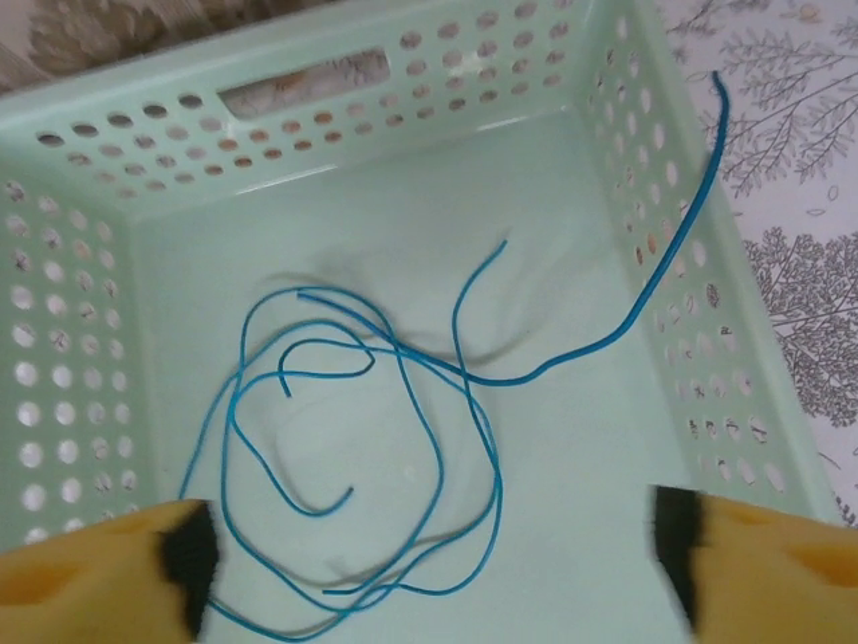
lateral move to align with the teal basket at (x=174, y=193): 12.6 cm left
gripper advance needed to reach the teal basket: 18.9 cm
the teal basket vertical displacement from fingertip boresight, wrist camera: 2.1 cm up
